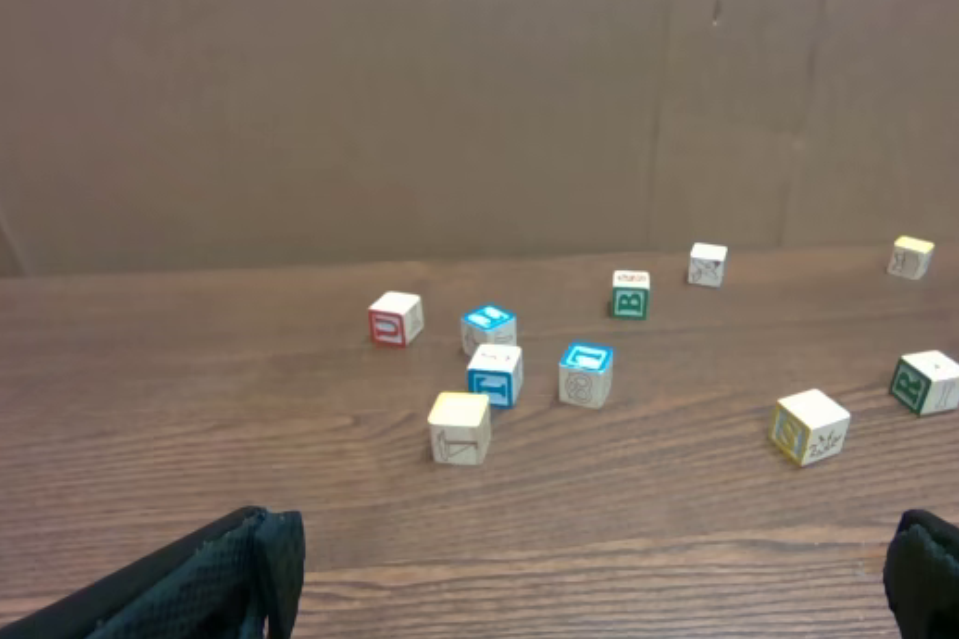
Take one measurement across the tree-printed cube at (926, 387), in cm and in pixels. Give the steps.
True size ~ 4.3 cm
Opposite edges: (918, 411), (940, 352)
Apparent size = sqrt((940 - 918)**2 + (411 - 352)**2) = 63 px
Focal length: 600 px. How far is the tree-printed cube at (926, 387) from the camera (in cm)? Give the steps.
Depth = focal length * true size / apparent size = 600 * 4.3 / 63 = 41.0 cm
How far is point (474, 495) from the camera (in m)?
0.331
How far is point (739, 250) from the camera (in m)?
0.645
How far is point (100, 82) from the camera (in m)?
0.543
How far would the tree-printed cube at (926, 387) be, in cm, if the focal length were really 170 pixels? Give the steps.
Depth = focal length * true size / apparent size = 170 * 4.3 / 63 = 11.6 cm
